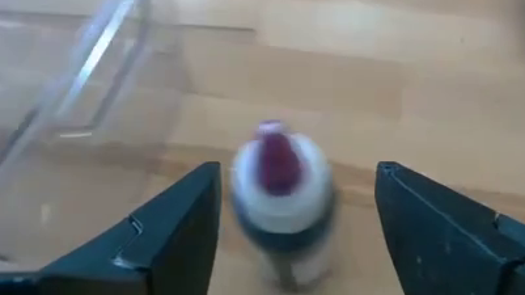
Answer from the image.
* **jaw alignment to the tray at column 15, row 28:** left: 195 millimeters and up: 5 millimeters
* **end effector tip to the bottle distance:** 13 millimeters
* **TCP advance needed to reach the tray:** 214 millimeters
